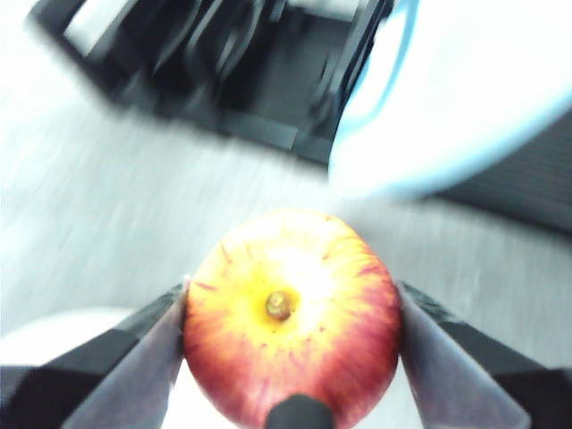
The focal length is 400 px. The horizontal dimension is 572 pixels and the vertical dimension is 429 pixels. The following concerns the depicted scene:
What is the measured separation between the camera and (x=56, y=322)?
225 mm

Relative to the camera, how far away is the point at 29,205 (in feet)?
0.845

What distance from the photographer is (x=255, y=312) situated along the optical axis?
0.344 ft

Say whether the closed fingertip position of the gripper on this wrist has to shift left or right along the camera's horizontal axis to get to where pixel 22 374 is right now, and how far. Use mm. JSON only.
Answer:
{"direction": "left", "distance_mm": 39}

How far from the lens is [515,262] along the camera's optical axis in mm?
204

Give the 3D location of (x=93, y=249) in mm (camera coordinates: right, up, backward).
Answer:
(-118, -22, -239)

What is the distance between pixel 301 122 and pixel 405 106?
109 mm

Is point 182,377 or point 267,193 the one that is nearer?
point 182,377

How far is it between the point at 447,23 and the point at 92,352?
0.126m

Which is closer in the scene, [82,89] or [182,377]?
[182,377]

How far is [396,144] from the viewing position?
14.5cm

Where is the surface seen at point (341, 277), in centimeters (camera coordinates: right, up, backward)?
(1.3, -1.7, -10.7)

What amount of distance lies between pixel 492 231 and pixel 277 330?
0.155 m

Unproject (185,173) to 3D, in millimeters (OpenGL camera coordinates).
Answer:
(-67, 25, -251)

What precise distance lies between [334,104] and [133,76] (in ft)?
0.454

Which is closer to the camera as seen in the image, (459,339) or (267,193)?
(459,339)

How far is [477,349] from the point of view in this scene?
9.0 cm

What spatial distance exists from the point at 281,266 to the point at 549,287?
15.7cm

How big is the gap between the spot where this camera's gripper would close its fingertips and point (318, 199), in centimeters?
10.5

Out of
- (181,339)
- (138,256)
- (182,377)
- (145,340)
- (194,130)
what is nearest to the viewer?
(145,340)

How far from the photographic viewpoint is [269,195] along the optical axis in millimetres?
237

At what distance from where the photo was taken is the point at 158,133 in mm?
266

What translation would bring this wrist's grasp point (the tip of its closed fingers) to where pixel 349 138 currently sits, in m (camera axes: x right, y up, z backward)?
(0.024, 0.058, -0.036)

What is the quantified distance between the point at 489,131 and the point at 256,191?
0.469 ft

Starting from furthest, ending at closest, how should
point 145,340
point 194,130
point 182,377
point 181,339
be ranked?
point 194,130, point 182,377, point 181,339, point 145,340

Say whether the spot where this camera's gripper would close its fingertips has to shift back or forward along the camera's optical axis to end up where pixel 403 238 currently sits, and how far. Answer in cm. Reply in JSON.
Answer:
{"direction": "forward", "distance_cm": 8.3}

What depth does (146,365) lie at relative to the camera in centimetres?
9.6
